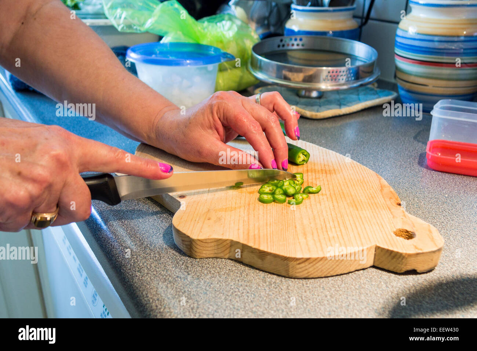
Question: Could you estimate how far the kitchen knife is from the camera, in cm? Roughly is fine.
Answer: 60 cm

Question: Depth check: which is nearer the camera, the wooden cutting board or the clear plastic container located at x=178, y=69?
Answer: the wooden cutting board

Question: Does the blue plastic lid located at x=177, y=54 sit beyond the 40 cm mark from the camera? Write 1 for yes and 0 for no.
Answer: 1

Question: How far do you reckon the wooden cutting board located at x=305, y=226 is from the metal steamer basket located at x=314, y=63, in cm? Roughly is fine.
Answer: 36 cm

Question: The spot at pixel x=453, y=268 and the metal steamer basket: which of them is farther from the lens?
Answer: the metal steamer basket

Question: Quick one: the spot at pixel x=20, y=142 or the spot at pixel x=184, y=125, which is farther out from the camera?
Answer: the spot at pixel x=184, y=125

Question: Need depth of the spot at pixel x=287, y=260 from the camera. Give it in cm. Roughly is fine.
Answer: 54 cm

